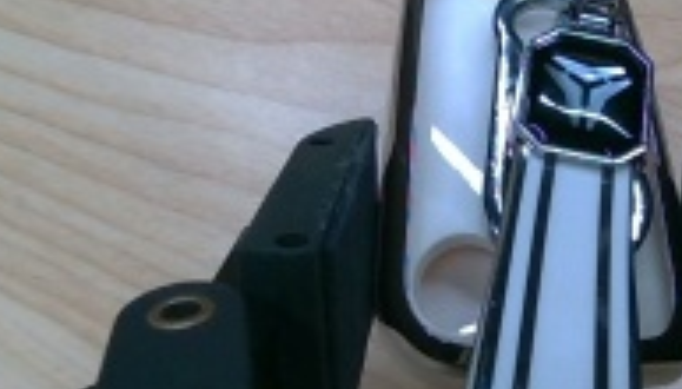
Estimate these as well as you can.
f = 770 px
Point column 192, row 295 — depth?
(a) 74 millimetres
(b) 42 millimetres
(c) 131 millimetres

a

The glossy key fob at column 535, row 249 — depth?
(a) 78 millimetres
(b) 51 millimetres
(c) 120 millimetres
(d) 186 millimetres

a

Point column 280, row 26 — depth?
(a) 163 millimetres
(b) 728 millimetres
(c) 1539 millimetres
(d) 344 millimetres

a

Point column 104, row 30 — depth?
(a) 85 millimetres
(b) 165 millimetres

b

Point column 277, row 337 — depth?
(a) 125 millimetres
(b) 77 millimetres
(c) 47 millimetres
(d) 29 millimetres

b

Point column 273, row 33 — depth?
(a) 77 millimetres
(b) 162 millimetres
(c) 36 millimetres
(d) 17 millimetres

b

